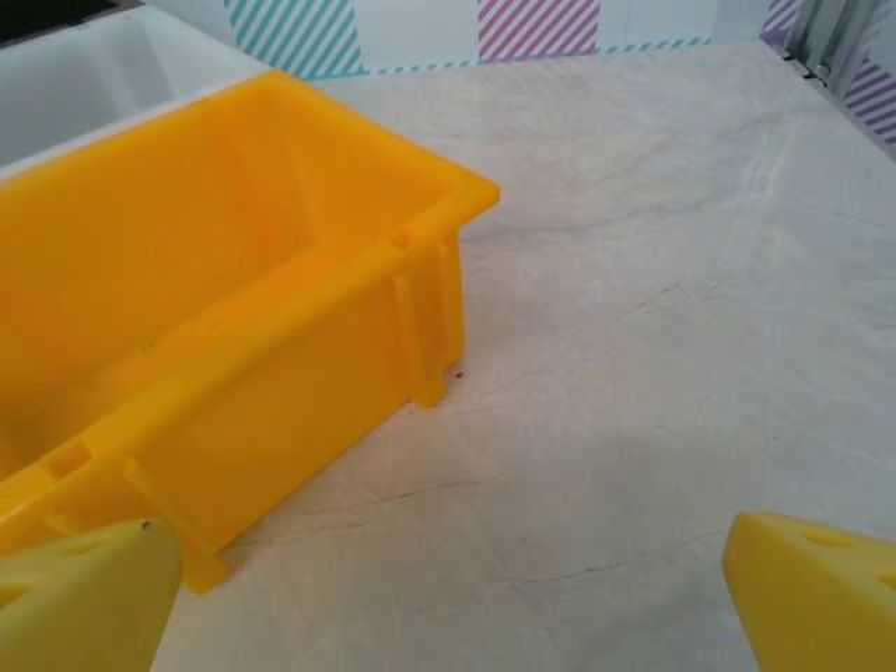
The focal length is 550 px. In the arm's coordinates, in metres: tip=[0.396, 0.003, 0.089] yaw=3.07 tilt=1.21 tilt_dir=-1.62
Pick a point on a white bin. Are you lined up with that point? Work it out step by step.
White bin: at (83, 84)
Spot straight below the gripper: (464, 657)
Gap right in the image ~ -0.179 m
Gap up in the image ~ 0.238 m
Image right, in the arm's axes = (cos(yaw), sin(yaw)) = (cos(3.07), sin(3.07)) = (-0.997, 0.072)
Image up, in the arm's axes = (-sin(yaw), cos(yaw)) = (-0.072, -0.997)
Move = gap right * image right + gap up * image up = -0.179 * (-0.997, 0.072) + 0.238 * (-0.072, -0.997) = (0.161, -0.250) m
Goal = tip + move = (0.396, 0.003) + (0.161, -0.250) = (0.557, -0.247) m
Distance to move = sqrt(0.161**2 + (-0.250)**2) = 0.297 m
Lined up (within 0.02 m)? 0.297 >= 0.02, so no
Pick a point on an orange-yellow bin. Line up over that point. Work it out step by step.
Orange-yellow bin: at (251, 280)
Spot straight below the gripper: (464, 657)
Gap right in the image ~ -0.092 m
Gap up in the image ~ 0.150 m
Image right, in the arm's axes = (cos(yaw), sin(yaw)) = (cos(3.07), sin(3.07)) = (-0.997, 0.072)
Image up, in the arm's axes = (-sin(yaw), cos(yaw)) = (-0.072, -0.997)
Move = gap right * image right + gap up * image up = -0.092 * (-0.997, 0.072) + 0.150 * (-0.072, -0.997) = (0.081, -0.156) m
Goal = tip + move = (0.396, 0.003) + (0.081, -0.156) = (0.477, -0.153) m
Distance to move = sqrt(0.081**2 + (-0.156)**2) = 0.176 m
Lined up before the move (within 0.02 m)? 0.176 >= 0.02, so no
